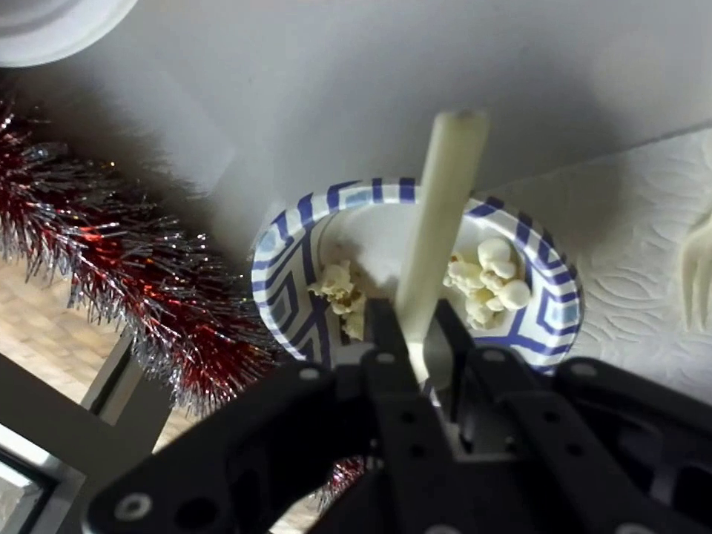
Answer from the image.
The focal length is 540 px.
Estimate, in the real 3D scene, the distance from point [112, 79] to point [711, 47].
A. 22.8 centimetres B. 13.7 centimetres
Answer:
A
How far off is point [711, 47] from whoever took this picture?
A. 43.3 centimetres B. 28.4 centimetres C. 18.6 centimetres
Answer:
C
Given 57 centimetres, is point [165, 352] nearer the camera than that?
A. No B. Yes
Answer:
B
